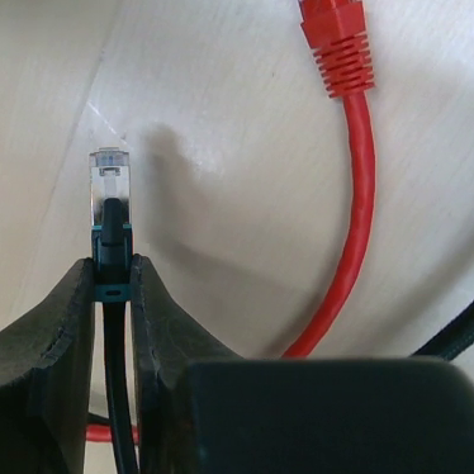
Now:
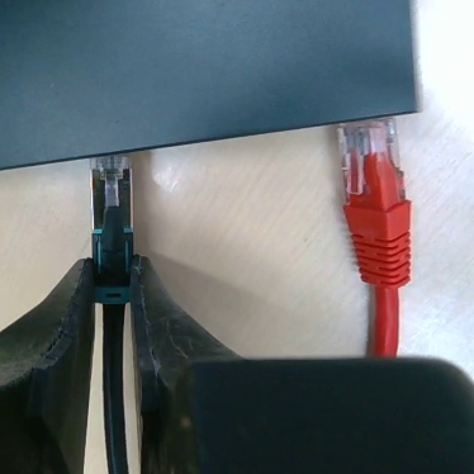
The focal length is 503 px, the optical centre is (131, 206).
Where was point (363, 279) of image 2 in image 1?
[331, 97]
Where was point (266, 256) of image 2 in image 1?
[240, 97]
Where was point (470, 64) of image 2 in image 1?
out of view
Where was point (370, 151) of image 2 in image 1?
out of view
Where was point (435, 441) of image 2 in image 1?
on the gripper
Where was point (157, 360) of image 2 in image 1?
on the gripper
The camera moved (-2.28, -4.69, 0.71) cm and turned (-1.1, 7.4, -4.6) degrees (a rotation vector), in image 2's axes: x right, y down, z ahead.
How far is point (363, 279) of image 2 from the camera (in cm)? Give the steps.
In image 1: (331, 97)
Lens distortion: small
Without the rotation = (331, 97) rotated by (1.1, -7.4, 4.6) degrees = (268, 105)
Disparity in y = 105 - 279 = -174 px
Pixels from centre = 105 - 206 = -101 px
Depth = (focal length × move down - pixels from centre × move ahead) / disparity = (503 × (-4.69) - (-101) × 0.71) / (-174) = (-2359.07 - (-71.71)) / (-174) = -2287.36 / (-174) = 13.1 cm
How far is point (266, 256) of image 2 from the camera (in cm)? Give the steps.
In image 1: (240, 97)
Lens distortion: small
Without the rotation = (240, 97) rotated by (1.1, -7.4, 4.6) degrees = (182, 96)
Disparity in y = 96 - 256 = -160 px
Pixels from centre = 96 - 206 = -110 px
Depth = (focal length × move down - pixels from centre × move ahead) / disparity = (503 × (-4.69) - (-110) × 0.71) / (-160) = (-2359.07 - (-78.1)) / (-160) = -2280.97 / (-160) = 14.3 cm
